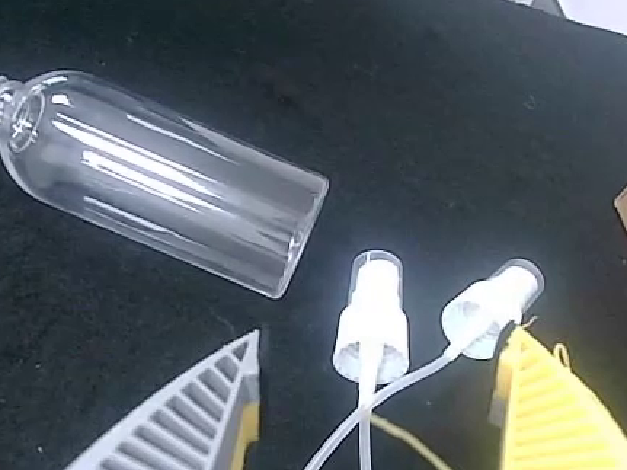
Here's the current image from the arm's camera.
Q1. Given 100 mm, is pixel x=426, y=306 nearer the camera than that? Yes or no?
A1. No

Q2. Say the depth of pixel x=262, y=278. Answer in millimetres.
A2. 217 mm or so.

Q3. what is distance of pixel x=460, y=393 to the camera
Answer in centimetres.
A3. That's 22.6 cm.

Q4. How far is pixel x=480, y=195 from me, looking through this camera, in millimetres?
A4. Maybe 302 mm.

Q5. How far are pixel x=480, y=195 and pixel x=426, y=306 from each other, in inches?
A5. About 3.1 in.

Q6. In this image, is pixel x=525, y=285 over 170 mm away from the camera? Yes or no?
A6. Yes

